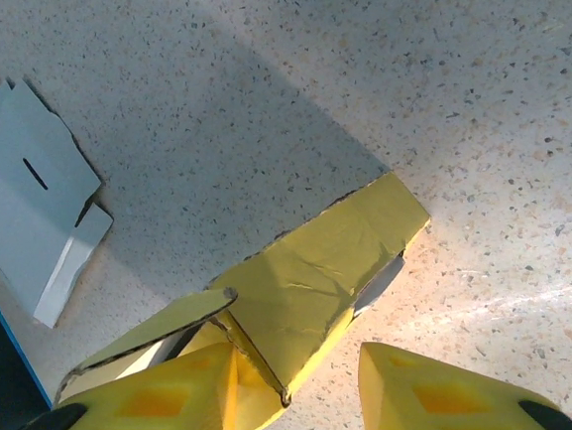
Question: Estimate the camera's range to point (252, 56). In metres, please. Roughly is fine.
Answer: 0.22 metres

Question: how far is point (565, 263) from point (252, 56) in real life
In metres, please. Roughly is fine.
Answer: 0.18 metres

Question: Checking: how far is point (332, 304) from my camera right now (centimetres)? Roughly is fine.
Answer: 11 centimetres

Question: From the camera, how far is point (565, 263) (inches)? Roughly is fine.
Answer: 6 inches

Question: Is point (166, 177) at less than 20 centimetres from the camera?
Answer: Nope

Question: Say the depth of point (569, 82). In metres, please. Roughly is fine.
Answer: 0.14 metres

